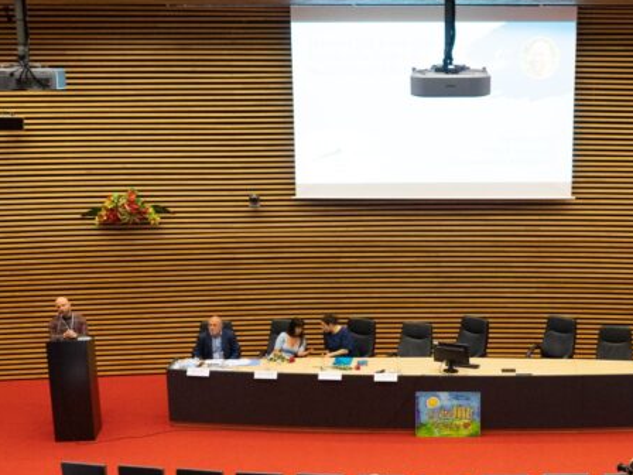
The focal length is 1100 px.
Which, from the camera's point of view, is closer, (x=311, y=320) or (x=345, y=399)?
(x=345, y=399)

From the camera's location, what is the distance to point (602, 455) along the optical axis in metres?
10.6

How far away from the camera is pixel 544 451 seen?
10.7m

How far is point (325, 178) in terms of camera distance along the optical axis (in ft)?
43.8

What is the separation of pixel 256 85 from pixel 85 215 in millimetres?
2573

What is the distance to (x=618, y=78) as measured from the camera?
516 inches

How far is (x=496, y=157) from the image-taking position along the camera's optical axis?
42.7 ft

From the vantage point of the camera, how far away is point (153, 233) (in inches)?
546

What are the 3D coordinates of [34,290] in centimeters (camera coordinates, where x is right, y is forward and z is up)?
(-341, 1393, -67)

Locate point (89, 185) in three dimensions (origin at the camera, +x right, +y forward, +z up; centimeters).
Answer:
(-270, 1380, 60)

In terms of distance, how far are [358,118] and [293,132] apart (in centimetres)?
90

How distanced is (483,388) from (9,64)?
6.71 meters

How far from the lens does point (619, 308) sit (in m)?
13.4

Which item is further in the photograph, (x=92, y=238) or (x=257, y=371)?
(x=92, y=238)

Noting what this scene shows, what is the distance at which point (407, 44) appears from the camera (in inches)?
501

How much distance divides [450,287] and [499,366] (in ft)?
7.63

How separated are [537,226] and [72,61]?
5.88 m

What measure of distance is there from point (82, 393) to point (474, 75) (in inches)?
204

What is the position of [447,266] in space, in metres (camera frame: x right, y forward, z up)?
(1.63, 13.65, -0.36)

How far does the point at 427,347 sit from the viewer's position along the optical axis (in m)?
12.5
